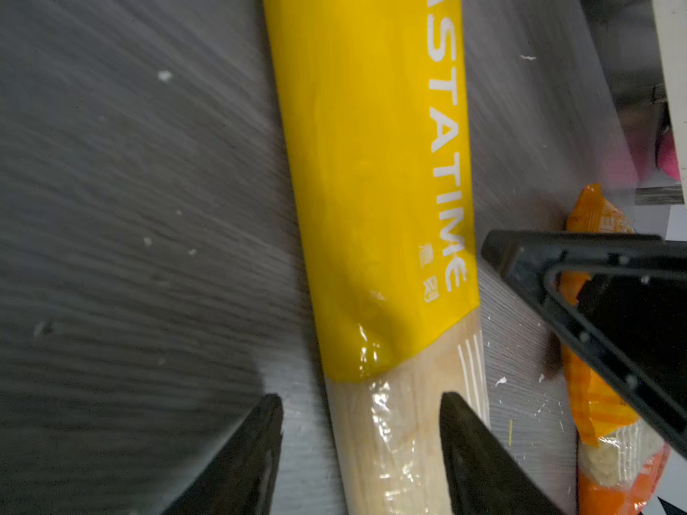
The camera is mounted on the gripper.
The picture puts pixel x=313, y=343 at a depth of 0.115 m.
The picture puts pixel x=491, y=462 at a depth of 0.068 m.
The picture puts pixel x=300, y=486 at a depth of 0.118 m.
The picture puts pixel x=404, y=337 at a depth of 0.105 m.
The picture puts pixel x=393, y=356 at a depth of 0.105 m.
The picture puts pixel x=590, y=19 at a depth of 0.238 m.
